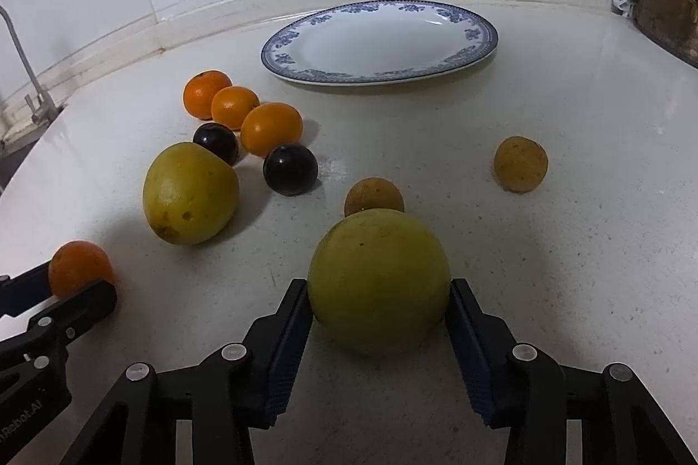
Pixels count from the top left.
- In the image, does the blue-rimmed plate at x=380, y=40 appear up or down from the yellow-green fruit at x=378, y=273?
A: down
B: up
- B
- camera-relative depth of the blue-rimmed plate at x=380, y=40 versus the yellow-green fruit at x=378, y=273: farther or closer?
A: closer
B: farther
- B
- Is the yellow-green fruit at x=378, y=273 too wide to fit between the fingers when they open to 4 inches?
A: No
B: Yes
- A
